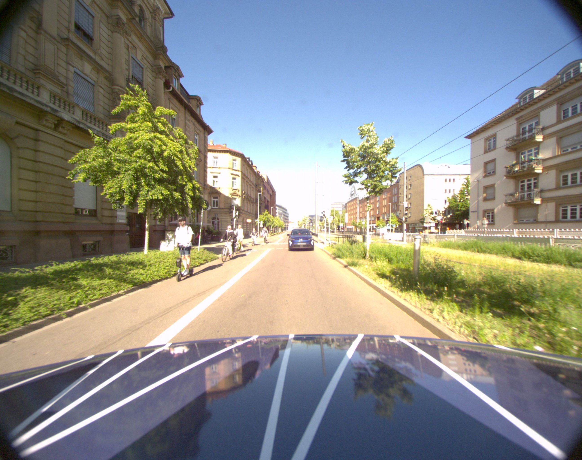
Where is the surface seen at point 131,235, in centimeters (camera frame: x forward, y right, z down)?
(1396, -1100, 24)

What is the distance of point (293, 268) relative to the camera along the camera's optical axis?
8724 mm

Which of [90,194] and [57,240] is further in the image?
[90,194]

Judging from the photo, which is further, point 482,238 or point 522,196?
point 522,196

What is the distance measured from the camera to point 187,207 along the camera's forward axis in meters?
11.3

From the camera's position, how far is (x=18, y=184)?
26.0 ft

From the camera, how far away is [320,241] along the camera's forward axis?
980 inches

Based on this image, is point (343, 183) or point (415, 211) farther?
point (415, 211)

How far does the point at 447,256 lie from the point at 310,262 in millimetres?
7804

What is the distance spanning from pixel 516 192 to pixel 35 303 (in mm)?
36467

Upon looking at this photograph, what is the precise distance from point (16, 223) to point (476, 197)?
42.0 metres

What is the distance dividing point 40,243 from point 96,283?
6354 mm

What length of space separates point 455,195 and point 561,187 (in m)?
37.0

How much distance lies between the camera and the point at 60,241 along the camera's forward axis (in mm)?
9136

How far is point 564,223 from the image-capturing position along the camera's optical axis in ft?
62.4

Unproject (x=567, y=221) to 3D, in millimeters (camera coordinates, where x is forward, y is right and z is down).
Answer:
(18792, 25298, -999)

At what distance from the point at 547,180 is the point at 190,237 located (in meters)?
32.3

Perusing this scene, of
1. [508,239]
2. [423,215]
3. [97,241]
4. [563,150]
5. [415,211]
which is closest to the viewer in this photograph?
[97,241]

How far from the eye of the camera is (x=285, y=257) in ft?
38.6

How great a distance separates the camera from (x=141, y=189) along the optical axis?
7.72m

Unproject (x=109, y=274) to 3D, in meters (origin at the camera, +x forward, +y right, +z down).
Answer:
(5.83, -5.21, 1.21)

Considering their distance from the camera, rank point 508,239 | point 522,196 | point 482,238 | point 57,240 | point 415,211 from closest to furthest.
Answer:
1. point 57,240
2. point 508,239
3. point 482,238
4. point 522,196
5. point 415,211

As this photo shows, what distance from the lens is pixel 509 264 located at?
9.02 meters
